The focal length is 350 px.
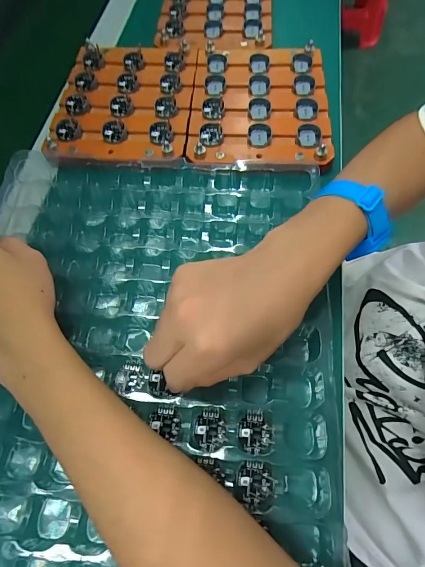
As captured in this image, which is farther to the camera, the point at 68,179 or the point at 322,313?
the point at 68,179

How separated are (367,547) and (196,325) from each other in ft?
1.05

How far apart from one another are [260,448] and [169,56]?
42.7 centimetres

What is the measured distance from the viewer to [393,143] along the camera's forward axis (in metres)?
0.28

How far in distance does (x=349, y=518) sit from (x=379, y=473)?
58mm

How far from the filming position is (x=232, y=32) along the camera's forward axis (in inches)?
17.42

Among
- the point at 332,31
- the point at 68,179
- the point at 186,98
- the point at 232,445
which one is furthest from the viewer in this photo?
the point at 332,31

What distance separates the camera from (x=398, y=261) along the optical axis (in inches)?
16.46

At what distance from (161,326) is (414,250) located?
1.186ft

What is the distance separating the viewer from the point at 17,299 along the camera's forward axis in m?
0.23

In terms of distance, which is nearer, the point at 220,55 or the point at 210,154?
the point at 210,154

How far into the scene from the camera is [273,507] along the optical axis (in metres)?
0.23

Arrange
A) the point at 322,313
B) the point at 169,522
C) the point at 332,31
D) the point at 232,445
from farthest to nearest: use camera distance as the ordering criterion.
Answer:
the point at 332,31
the point at 322,313
the point at 232,445
the point at 169,522

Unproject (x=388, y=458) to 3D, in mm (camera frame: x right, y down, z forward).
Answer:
(172, 170, 339)

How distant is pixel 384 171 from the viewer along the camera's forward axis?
0.28 meters

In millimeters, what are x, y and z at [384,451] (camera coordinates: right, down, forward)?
(170, 166, 344)

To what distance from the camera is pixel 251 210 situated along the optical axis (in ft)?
1.11

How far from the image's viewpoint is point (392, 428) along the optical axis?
367mm

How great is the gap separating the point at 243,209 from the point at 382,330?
0.22 m

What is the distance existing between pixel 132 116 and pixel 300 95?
188 millimetres

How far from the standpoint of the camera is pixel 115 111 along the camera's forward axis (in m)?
0.38

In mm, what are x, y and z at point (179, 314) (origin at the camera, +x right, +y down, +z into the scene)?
(-18, 17, 192)

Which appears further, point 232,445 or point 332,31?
point 332,31
